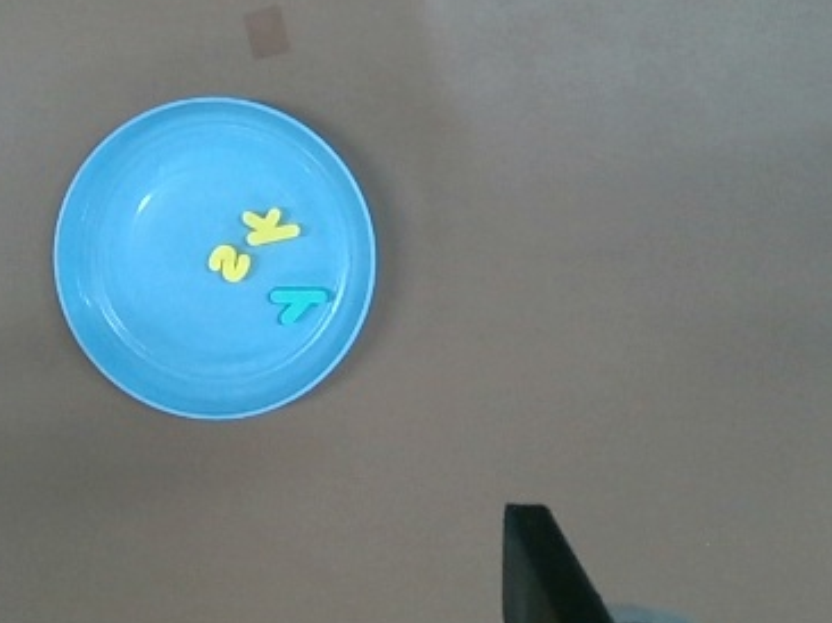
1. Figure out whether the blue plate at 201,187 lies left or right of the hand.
Left.
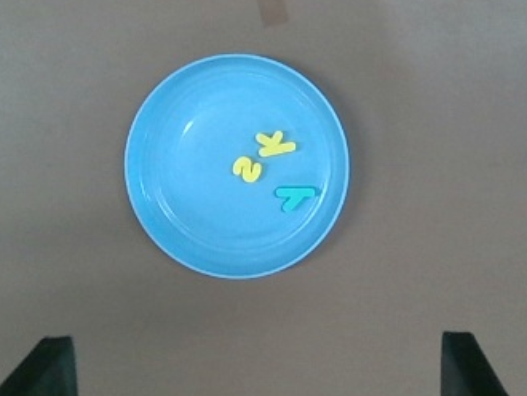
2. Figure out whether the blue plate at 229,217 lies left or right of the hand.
Left.
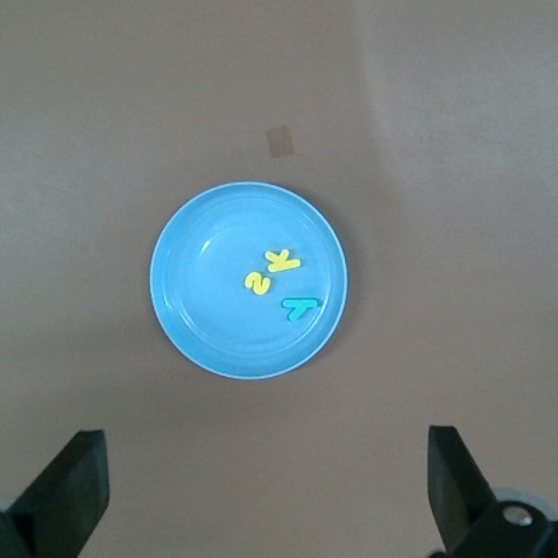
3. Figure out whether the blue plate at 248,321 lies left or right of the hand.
Left.
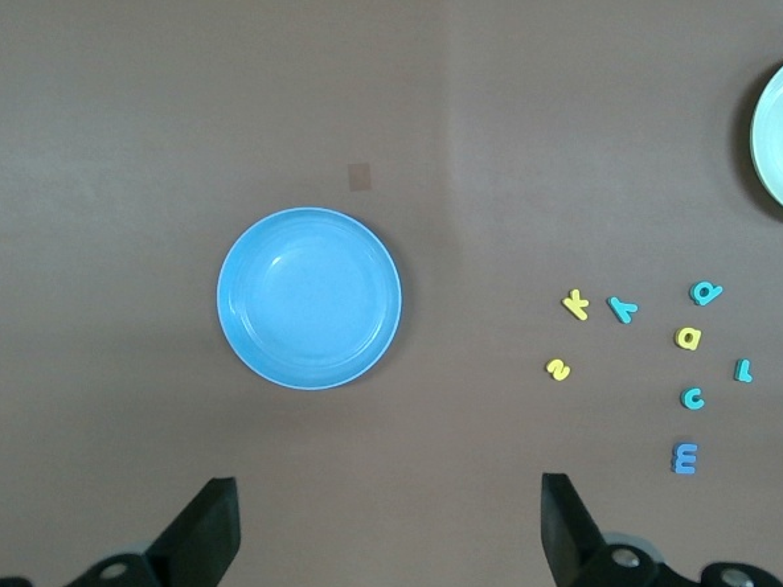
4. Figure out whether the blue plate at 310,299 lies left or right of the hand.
Left.
